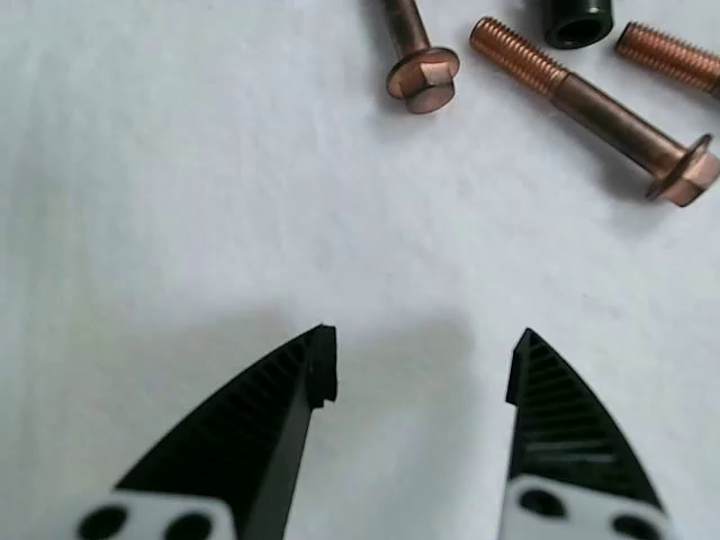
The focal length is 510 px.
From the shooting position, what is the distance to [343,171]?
0.471 ft

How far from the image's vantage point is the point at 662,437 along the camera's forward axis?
0.127 m

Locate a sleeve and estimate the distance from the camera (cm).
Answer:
(576, 19), 13.1 cm

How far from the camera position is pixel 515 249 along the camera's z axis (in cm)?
13.7

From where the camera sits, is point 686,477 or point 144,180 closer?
point 686,477

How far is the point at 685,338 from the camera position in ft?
0.428

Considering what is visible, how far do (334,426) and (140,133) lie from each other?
10.1cm

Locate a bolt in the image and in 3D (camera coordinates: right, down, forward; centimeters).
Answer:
[585, 108], at (6.0, -4.2, 13.5)

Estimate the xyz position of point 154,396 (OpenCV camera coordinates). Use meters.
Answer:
(-0.056, 0.035, 0.139)

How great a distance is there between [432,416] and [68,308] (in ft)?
0.346

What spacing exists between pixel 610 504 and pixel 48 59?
183mm

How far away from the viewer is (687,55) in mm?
133

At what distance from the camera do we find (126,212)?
0.482 feet

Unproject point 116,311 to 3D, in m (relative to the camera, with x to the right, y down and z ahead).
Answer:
(-0.068, 0.012, 0.143)

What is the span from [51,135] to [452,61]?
4.68 inches

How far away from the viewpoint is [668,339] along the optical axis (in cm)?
13.1

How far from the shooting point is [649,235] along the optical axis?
13.5 cm
